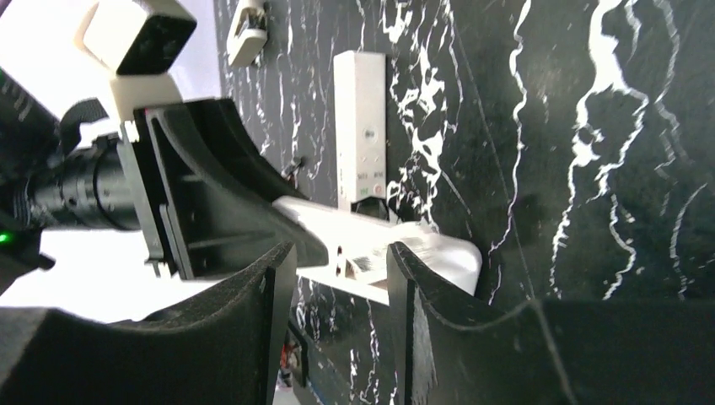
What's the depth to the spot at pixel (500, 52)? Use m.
0.173 m
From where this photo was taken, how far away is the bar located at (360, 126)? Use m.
0.247 m
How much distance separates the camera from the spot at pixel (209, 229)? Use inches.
8.5 in
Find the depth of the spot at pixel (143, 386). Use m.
0.050 m
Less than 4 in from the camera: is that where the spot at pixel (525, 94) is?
no
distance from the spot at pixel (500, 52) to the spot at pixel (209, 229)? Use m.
0.184 m
